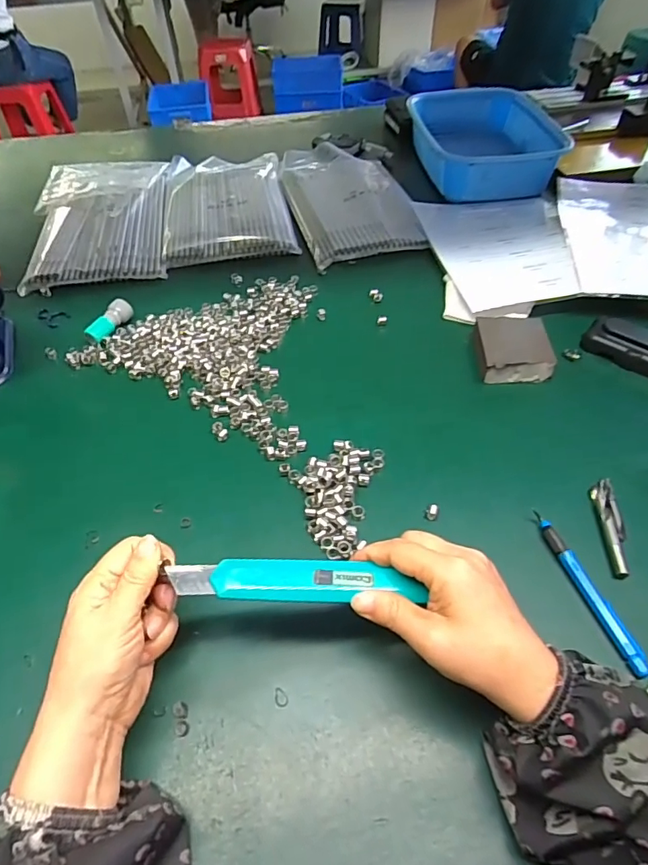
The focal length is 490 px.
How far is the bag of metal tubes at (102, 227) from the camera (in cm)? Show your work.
Edge pixels: (18, 293), (186, 160)
Actual size ≈ 31.3 cm
Apparent size = √((186 - 18)² + (293 - 160)²) = 214 px
Depth = focal length × actual size / apparent size = 490 × 31.3 / 214 = 71.7 cm
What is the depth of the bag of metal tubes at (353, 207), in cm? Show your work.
Edge pixels: (324, 141), (356, 259)
Actual size ≈ 18.7 cm
Apparent size = √((356 - 324)² + (259 - 141)²) = 122 px
Depth = focal length × actual size / apparent size = 490 × 18.7 / 122 = 75.1 cm
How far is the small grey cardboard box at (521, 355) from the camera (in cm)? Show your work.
Edge pixels: (479, 351), (554, 352)
Actual size ≈ 7.7 cm
Apparent size = √((554 - 479)² + (352 - 351)²) = 75 px
Depth = focal length × actual size / apparent size = 490 × 7.7 / 75 = 50.3 cm
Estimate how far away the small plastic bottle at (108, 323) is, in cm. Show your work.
Edge pixels: (128, 303), (92, 340)
Actual size ≈ 6.0 cm
Apparent size = √((128 - 92)² + (340 - 303)²) = 52 px
Depth = focal length × actual size / apparent size = 490 × 6.0 / 52 = 56.5 cm
